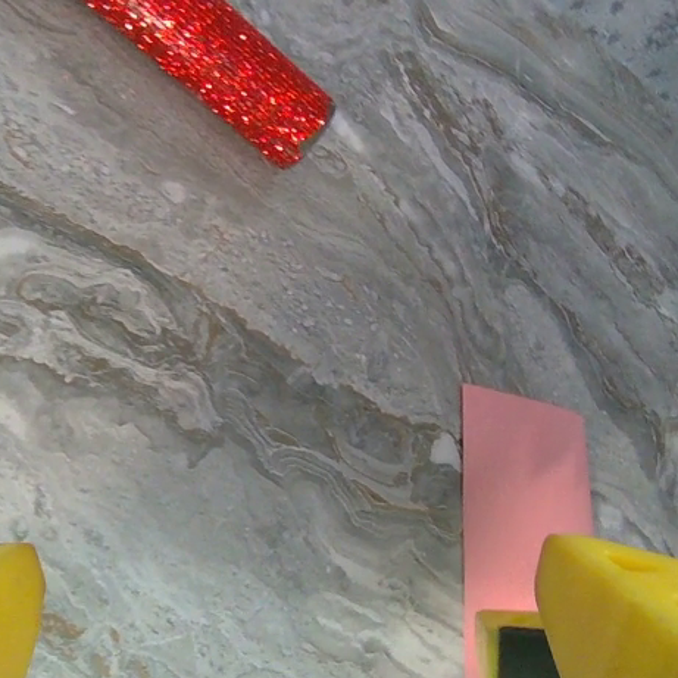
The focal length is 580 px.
How far left or right should I steer the arm to line up with the paper located at x=521, y=500? Reply in plain English.
0.126 meters right to line up with the paper located at x=521, y=500.

Please state the horizontal and vertical adjustment that aligns the gripper's axis with the red cylinder located at x=219, y=66. Answer in a sentence.
Jog 0.028 meters left and 0.076 meters up.

Robot self-check: advance 0.5 meters in gripper direction; still short of the red cylinder located at x=219, y=66? (Y/N)
N

Distance the end effector must still advance to draw even with the paper located at x=521, y=500? Tell me briefly.
About 0.175 meters, forward only.

